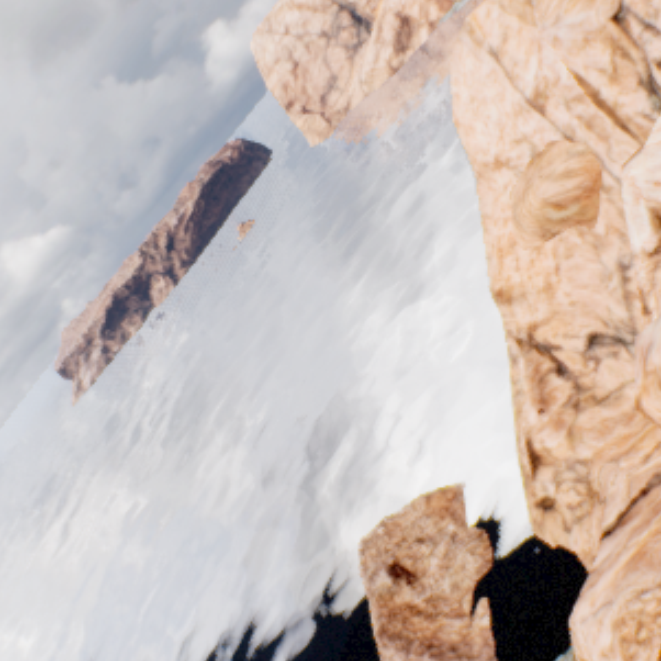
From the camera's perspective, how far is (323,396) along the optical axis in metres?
69.4

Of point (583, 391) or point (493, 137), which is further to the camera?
point (583, 391)

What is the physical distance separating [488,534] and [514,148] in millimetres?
21102

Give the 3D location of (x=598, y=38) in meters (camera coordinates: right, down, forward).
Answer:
(8.28, -9.08, 21.47)

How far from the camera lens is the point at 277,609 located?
5229cm

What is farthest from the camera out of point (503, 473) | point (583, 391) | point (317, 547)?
point (317, 547)

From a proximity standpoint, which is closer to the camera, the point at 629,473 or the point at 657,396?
the point at 657,396

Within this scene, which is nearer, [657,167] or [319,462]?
[657,167]

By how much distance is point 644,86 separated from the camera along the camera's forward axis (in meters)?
21.0

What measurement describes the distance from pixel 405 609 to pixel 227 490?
37.9 m

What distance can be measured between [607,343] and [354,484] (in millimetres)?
26201

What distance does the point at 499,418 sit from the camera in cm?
4535

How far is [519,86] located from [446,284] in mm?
34528

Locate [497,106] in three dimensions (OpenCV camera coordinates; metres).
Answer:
(7.41, -10.03, 30.90)

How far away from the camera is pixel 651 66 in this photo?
20.0 meters

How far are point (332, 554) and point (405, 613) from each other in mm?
12406

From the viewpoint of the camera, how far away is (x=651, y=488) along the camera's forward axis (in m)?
26.5

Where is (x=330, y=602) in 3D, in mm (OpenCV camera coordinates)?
(-34, 17751, 47607)

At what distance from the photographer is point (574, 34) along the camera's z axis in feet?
73.0

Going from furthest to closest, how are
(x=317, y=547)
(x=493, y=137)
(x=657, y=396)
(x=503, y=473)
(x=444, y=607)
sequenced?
(x=317, y=547), (x=503, y=473), (x=444, y=607), (x=493, y=137), (x=657, y=396)

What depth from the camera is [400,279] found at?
237 ft

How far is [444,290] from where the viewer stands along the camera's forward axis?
62.6 m

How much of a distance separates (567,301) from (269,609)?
1310 inches
